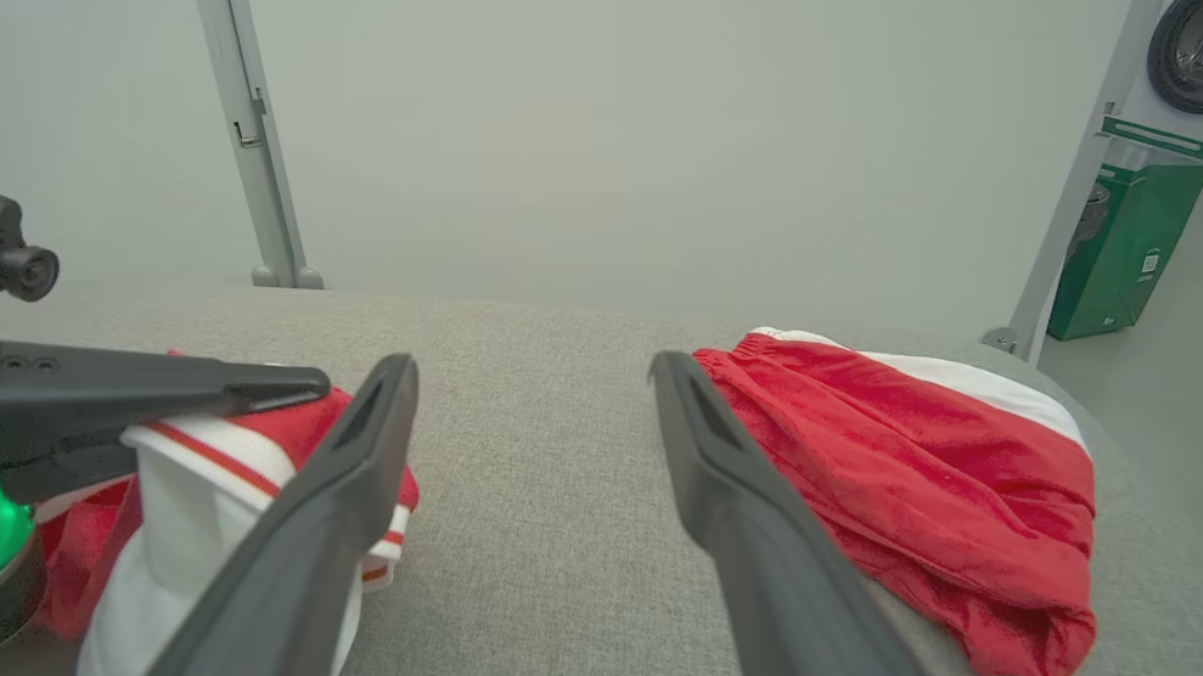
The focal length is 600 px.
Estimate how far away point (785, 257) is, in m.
0.688
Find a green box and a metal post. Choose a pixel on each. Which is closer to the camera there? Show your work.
Green box: at (1122, 234), depth ≈ 101.9 cm
Metal post: at (242, 94), depth ≈ 75.4 cm
Comparison: 75.4 < 101.9
Closer: metal post
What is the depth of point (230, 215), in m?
0.846
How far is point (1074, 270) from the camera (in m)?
1.074
